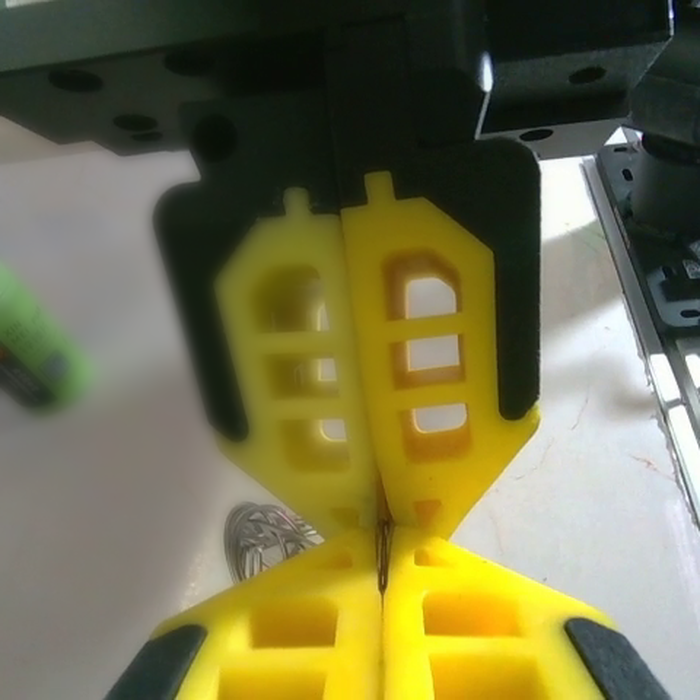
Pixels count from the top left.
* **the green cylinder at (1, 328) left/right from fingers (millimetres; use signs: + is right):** -218
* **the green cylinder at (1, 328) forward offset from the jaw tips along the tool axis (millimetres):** 227
